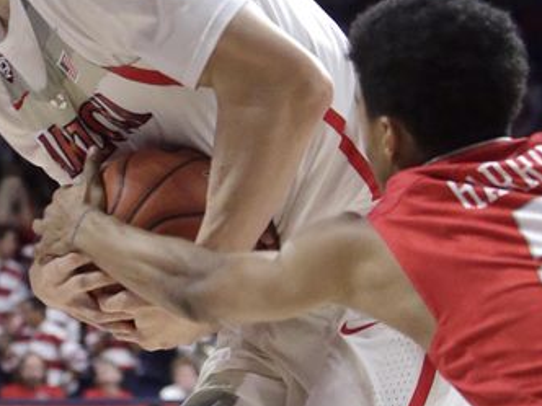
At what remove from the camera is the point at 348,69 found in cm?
349

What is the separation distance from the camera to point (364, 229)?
2878 mm

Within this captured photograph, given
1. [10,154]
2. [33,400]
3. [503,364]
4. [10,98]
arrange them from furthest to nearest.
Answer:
[10,154] > [33,400] > [10,98] > [503,364]

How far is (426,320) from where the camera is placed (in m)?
2.86

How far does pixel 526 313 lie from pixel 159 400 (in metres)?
8.10

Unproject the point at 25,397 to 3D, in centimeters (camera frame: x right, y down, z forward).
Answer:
(-157, 124, 1110)

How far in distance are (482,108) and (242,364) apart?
816 millimetres

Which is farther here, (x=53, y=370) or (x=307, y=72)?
(x=53, y=370)

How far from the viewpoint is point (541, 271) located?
274cm

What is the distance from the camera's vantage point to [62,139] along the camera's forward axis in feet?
11.5

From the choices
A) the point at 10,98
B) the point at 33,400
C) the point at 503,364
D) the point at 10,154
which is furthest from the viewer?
the point at 10,154

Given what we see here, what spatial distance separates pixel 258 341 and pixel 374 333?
228 millimetres

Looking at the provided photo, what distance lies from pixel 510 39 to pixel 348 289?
1.65ft

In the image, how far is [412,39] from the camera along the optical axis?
2.95 m

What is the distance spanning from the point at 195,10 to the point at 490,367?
0.79 meters

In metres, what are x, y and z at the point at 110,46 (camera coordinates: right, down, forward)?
(-0.29, -0.28, 3.13)

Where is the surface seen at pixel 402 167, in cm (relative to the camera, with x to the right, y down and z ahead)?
(23, -6, 303)

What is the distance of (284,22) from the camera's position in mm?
3380

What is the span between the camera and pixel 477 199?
2.83 m

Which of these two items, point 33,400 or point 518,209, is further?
point 33,400

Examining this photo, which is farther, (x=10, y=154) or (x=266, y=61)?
(x=10, y=154)

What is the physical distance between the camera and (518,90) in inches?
117

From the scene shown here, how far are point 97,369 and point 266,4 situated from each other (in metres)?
8.14
